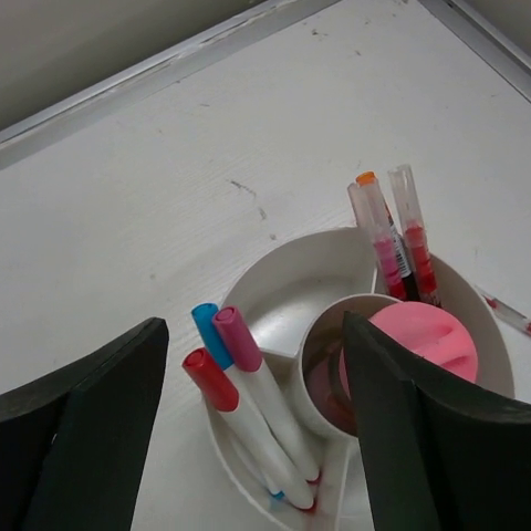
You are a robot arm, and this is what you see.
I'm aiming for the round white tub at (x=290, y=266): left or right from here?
right

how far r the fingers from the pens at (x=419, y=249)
11.1 centimeters

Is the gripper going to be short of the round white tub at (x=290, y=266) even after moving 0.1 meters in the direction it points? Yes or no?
no

